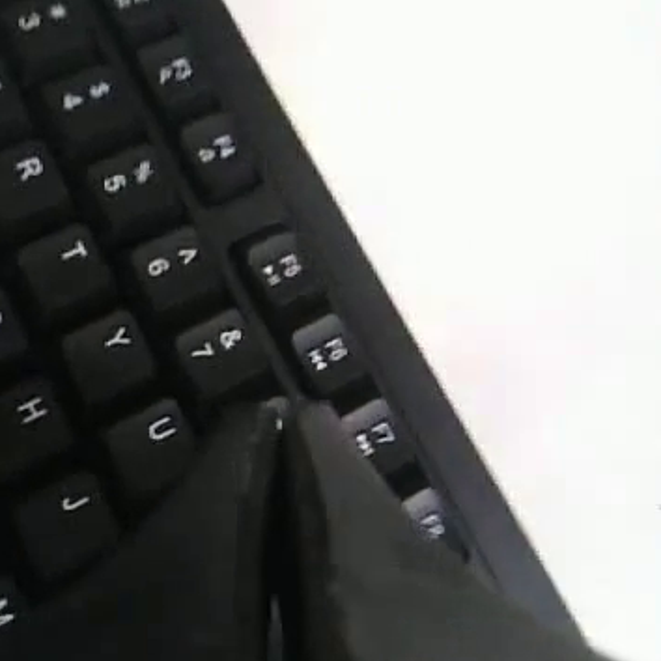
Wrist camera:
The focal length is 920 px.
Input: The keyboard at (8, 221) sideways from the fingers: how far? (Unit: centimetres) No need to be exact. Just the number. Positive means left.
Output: +5
